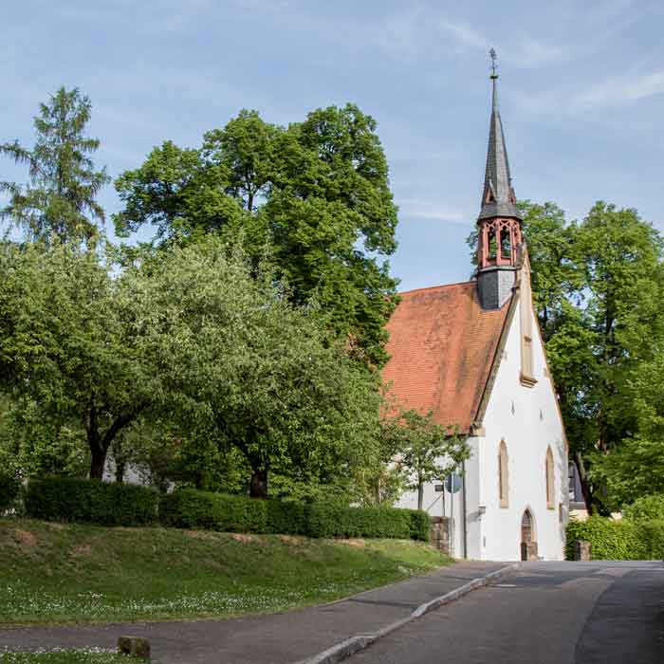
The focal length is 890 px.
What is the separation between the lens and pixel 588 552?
138 feet

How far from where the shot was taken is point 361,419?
2695 cm

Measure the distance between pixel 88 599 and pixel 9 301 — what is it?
25.7ft

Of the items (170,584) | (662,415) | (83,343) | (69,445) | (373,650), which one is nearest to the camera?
(373,650)

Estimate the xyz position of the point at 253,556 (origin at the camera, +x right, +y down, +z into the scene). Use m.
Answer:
(-1.93, 5.52, 21.92)

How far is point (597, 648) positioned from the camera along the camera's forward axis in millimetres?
11797

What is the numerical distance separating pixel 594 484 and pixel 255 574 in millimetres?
27262

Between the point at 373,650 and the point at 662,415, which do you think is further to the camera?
the point at 662,415

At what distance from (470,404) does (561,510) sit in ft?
31.0

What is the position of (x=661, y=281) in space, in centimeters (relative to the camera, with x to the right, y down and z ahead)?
(1569, -242, 4241)

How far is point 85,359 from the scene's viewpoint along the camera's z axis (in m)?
20.9

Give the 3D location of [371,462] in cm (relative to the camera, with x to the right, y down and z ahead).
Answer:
(122, 404, 2758)

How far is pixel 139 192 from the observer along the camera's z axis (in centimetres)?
3588

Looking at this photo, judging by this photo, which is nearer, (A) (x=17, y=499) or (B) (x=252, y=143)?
(A) (x=17, y=499)

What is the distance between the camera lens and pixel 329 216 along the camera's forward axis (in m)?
32.5

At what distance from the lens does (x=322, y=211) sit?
32.6m

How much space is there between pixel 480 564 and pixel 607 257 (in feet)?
72.3

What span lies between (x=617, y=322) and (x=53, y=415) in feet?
98.3

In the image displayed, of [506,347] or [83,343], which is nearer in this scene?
[83,343]

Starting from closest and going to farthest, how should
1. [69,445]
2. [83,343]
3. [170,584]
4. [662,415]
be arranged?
[170,584] → [83,343] → [69,445] → [662,415]

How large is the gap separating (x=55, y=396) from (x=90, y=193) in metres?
16.9

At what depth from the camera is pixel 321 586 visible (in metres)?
19.1

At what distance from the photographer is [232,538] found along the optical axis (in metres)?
22.7
